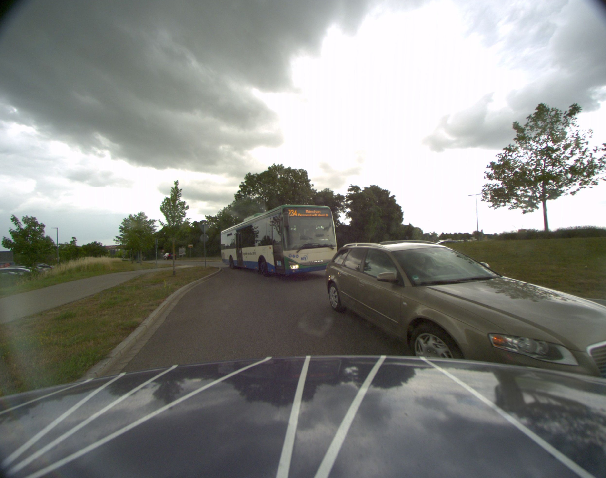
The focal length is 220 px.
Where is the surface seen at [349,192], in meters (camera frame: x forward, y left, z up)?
(45.67, -9.65, 9.42)

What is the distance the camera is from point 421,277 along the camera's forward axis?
153 inches

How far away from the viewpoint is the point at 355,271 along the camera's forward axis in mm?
3879

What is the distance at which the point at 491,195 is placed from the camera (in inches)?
535

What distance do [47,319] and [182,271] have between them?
11.7 meters

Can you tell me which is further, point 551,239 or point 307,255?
point 551,239

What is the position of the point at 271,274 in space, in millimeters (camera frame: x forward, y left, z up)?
(9508, 1342, -1512)

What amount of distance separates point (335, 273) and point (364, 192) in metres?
39.9

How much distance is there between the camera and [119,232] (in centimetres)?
2952

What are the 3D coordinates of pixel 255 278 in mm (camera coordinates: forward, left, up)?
(11086, 2333, -1962)

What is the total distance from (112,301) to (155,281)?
4927mm

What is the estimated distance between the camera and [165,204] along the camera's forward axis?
12240 millimetres

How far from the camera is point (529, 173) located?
1241 cm

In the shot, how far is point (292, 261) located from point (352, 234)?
106 ft

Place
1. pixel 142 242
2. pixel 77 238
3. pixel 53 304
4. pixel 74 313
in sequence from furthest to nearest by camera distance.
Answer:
pixel 77 238 > pixel 142 242 > pixel 53 304 > pixel 74 313

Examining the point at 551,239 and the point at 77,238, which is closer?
the point at 551,239

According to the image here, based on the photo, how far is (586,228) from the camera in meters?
11.0

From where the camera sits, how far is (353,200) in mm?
43699

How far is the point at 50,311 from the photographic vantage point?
20.8 feet

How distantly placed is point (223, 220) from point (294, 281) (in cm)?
4751

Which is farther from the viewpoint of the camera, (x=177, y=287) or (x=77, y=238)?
(x=77, y=238)

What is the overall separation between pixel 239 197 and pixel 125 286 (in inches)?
1351

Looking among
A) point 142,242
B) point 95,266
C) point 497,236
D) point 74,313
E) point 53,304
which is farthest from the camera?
point 142,242
